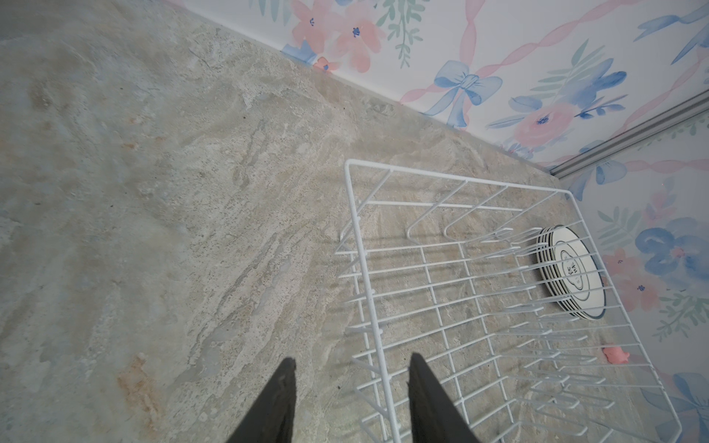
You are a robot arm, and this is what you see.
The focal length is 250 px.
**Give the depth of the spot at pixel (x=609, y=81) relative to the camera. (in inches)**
Looks like 19.8 in.

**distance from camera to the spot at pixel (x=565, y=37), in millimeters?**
418 mm from the camera.

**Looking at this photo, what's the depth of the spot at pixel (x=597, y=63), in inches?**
Close to 18.3 in.

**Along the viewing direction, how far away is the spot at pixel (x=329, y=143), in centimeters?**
It's 35.5 cm away.

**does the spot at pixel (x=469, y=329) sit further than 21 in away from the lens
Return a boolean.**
false

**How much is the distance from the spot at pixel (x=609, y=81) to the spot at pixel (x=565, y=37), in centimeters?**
approx 18.6 cm

